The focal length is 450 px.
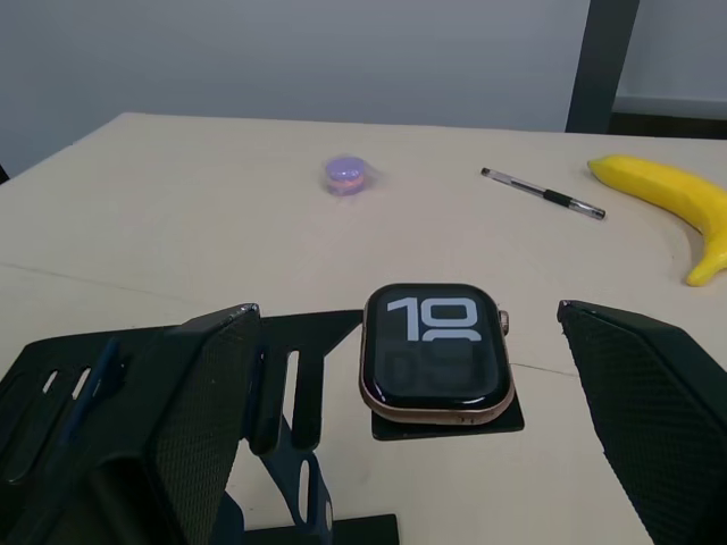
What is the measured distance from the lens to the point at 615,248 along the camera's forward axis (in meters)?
0.40

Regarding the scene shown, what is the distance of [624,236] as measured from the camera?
0.41m

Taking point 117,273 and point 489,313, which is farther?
point 117,273

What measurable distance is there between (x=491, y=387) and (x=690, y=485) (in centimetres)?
4.2

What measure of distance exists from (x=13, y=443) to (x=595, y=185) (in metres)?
0.52

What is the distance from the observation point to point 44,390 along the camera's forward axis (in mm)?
123

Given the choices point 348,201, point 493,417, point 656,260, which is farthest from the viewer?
point 348,201

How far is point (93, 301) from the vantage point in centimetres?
39.7

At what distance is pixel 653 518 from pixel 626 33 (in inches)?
29.55

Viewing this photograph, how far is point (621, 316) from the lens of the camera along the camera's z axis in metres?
0.09

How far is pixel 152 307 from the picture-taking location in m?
0.39

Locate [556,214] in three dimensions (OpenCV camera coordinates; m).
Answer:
(0.192, -0.059, 0.446)

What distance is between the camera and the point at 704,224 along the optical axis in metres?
0.39

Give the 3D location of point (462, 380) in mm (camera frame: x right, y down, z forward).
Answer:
(23, 26, 105)

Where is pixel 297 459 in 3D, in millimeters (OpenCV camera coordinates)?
(-20, 55, 131)

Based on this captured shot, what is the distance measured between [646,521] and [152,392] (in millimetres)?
82

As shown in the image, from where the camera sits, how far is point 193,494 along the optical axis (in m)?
0.07

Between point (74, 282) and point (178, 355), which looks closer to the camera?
point (178, 355)

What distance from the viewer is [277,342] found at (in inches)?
5.36

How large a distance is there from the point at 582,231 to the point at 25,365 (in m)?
0.43

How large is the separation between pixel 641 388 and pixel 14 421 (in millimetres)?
148

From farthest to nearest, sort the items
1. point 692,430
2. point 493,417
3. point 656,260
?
point 656,260
point 493,417
point 692,430

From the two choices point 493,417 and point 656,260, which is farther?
point 656,260
